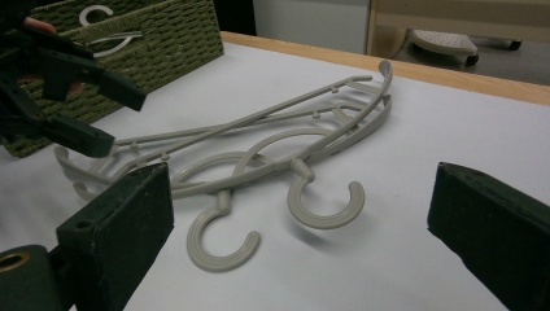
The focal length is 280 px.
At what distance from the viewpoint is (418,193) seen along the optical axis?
0.843 ft

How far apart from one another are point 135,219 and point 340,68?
444 mm

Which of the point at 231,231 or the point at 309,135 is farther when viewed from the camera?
the point at 309,135

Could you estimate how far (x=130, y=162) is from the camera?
0.310 meters

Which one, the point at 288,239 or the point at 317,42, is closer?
the point at 288,239

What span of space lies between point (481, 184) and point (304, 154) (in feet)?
0.700

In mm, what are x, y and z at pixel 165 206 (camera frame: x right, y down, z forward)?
(-33, 16, 86)

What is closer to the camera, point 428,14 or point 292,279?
point 292,279

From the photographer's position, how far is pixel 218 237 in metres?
0.246

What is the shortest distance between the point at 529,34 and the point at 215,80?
1265 millimetres

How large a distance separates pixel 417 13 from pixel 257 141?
1.298 metres

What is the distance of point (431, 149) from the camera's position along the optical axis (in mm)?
297

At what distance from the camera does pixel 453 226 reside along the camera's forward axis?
81mm

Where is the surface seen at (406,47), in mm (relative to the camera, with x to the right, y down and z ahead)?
(883, -721, 1874)

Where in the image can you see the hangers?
(273, 141)

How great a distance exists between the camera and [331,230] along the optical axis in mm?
239

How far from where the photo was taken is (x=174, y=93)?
458 millimetres

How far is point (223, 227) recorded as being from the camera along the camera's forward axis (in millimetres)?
254
